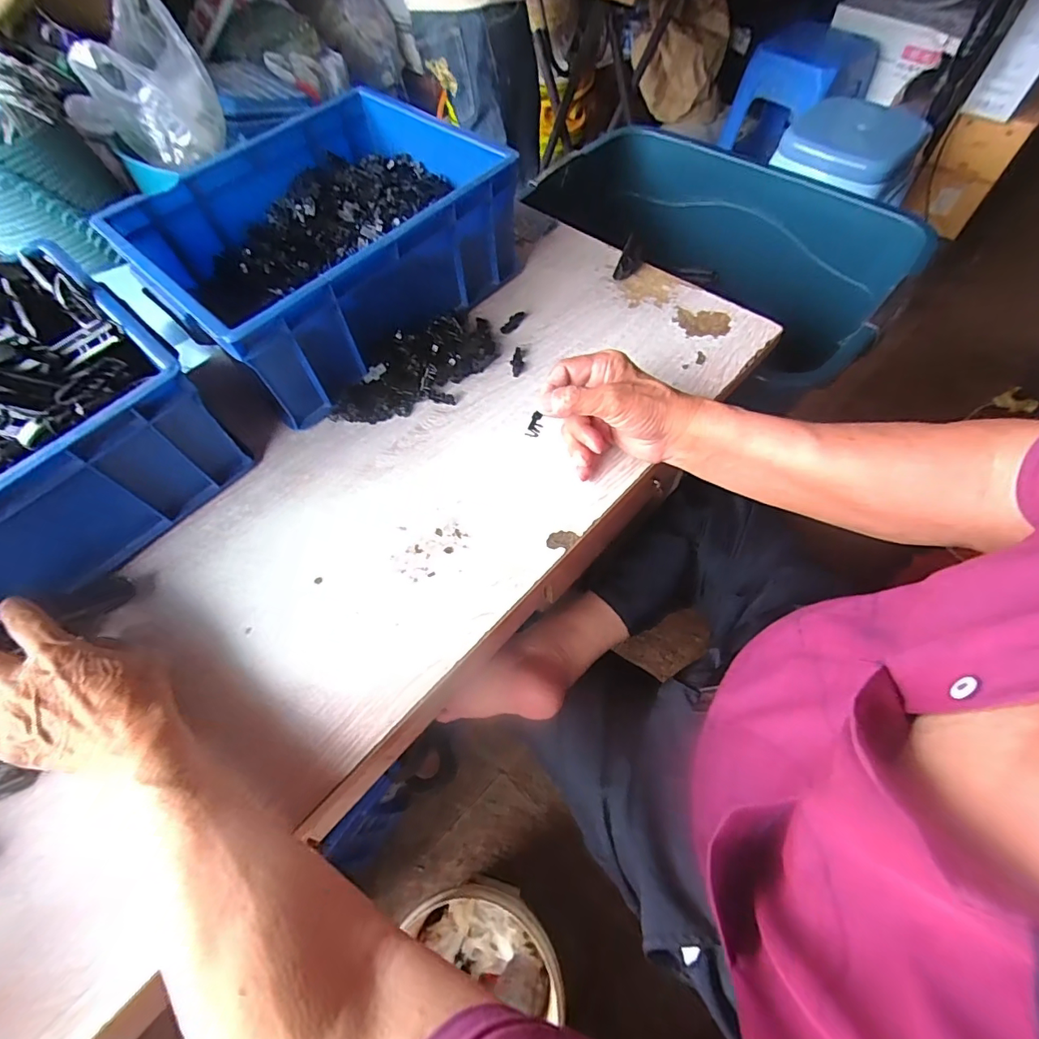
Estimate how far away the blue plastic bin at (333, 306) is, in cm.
53.1
